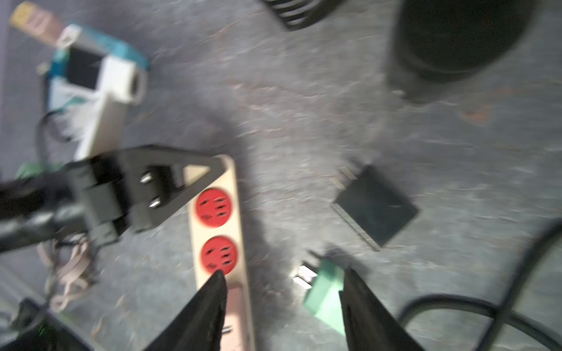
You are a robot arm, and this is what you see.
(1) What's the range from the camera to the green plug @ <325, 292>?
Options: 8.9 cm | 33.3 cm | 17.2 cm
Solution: 17.2 cm
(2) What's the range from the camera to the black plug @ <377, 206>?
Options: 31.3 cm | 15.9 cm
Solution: 15.9 cm
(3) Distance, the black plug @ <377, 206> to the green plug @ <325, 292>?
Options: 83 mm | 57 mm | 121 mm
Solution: 83 mm
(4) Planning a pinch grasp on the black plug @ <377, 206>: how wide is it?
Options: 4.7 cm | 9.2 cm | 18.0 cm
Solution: 4.7 cm
